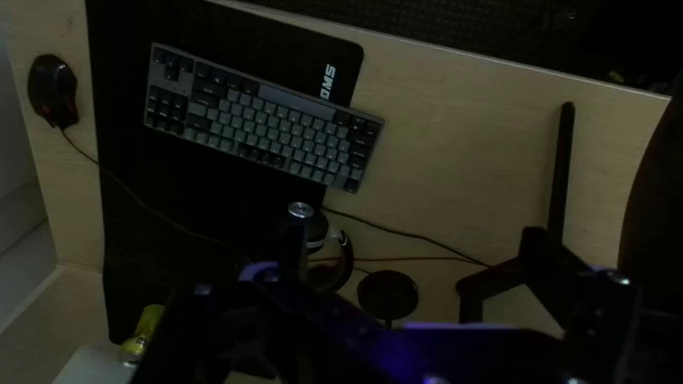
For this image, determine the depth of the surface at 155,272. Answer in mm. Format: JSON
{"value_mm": 828}
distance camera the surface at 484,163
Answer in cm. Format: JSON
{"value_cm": 63.0}
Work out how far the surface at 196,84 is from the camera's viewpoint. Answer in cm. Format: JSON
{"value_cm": 58.9}
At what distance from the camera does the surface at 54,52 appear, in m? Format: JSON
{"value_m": 0.605}
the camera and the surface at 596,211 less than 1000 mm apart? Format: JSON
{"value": true}
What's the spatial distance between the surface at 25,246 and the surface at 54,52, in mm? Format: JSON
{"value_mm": 591}
